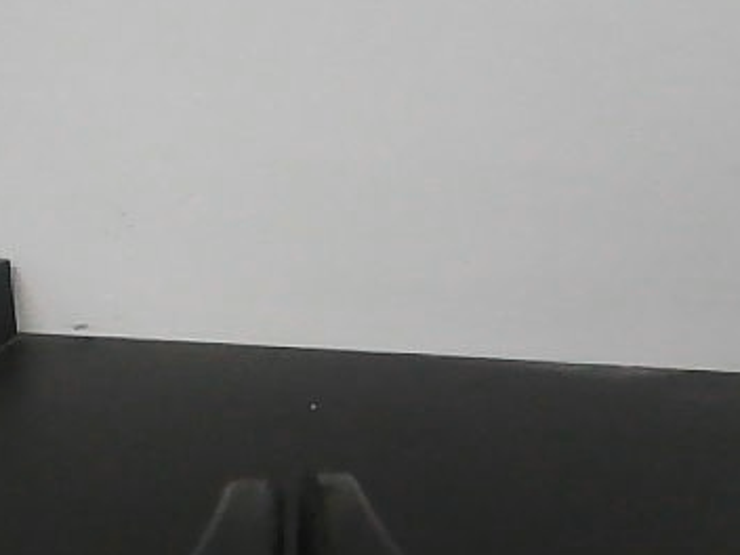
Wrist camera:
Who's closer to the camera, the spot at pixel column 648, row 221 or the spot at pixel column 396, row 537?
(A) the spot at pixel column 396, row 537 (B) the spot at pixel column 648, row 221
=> (A)
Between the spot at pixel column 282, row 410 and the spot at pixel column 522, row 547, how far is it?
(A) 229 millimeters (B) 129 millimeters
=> (A)
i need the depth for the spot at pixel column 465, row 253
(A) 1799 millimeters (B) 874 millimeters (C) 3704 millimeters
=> (B)
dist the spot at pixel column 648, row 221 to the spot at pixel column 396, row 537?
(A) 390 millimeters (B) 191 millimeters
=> (A)
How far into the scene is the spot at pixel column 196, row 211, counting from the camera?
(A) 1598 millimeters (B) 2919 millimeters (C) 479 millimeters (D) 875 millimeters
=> (D)
